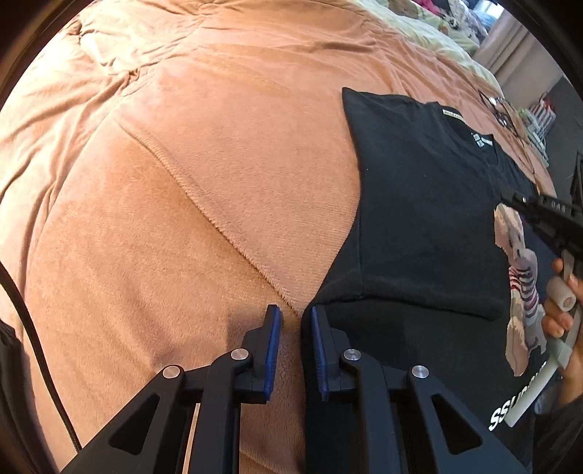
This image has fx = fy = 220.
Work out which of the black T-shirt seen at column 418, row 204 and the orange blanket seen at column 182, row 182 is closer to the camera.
The orange blanket.
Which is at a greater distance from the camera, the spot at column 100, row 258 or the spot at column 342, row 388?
The spot at column 100, row 258.
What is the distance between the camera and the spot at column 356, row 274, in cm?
About 12.7 cm.
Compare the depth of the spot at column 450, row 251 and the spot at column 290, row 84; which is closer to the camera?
The spot at column 450, row 251.
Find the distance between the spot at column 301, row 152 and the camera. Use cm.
About 15.8 cm.
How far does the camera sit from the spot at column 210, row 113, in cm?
About 16.0 cm.
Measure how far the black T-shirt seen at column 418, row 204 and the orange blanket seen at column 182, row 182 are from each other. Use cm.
About 17.8 cm.
